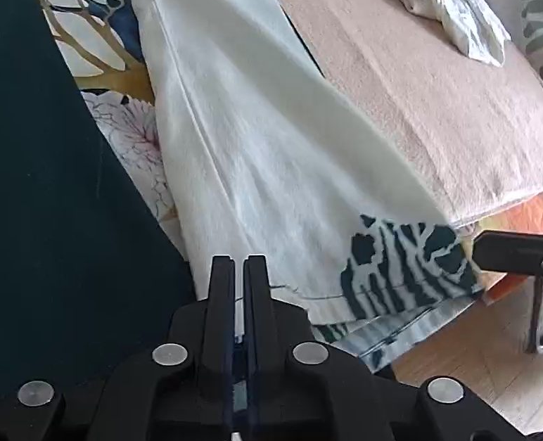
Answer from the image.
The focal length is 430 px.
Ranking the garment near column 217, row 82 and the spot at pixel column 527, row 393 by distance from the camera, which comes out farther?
spot at pixel column 527, row 393
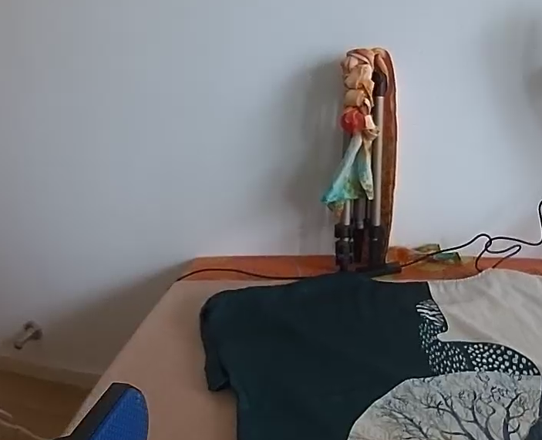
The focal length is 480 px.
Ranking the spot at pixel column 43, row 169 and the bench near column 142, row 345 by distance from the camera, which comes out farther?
spot at pixel column 43, row 169
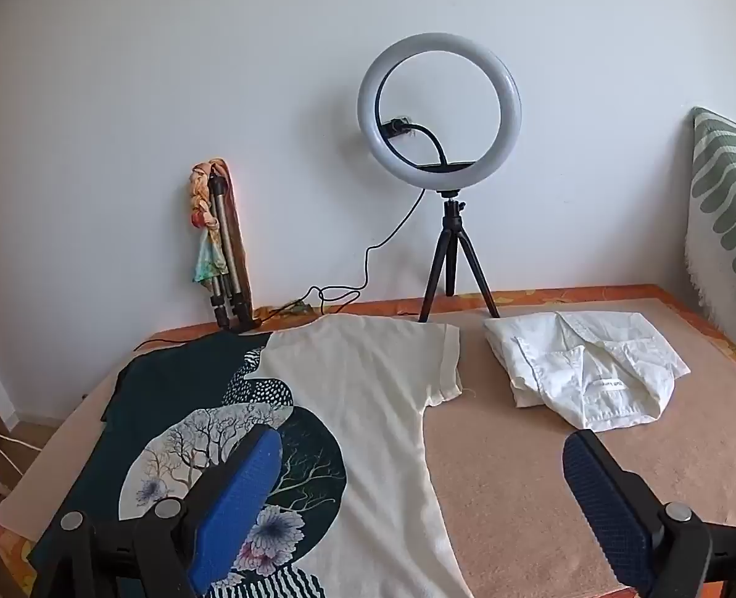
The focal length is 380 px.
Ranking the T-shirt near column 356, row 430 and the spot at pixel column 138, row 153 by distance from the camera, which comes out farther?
spot at pixel column 138, row 153
